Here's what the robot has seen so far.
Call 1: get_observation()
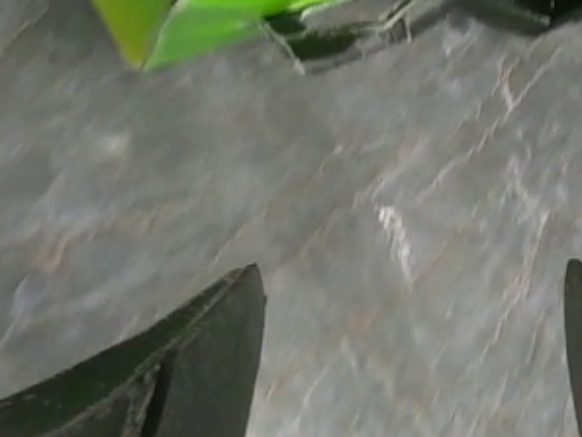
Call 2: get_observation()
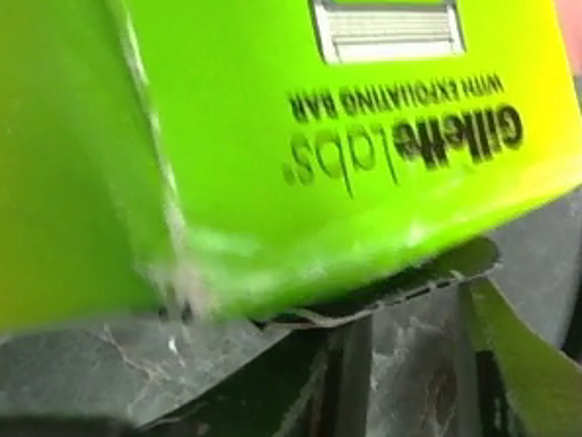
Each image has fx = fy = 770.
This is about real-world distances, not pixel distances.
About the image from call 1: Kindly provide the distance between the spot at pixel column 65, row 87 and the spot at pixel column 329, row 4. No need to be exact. 8 cm
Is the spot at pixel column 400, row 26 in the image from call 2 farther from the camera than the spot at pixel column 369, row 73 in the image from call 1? no
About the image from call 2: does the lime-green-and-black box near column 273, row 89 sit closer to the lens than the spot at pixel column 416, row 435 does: yes
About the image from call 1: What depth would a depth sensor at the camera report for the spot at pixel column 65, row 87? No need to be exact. 21 cm
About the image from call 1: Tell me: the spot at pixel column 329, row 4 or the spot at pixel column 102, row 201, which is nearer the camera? the spot at pixel column 329, row 4
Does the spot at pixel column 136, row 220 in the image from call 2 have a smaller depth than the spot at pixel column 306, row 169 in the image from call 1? yes
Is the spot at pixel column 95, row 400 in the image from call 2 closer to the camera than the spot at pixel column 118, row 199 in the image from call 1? yes
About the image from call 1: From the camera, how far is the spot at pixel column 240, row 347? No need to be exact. 14 cm
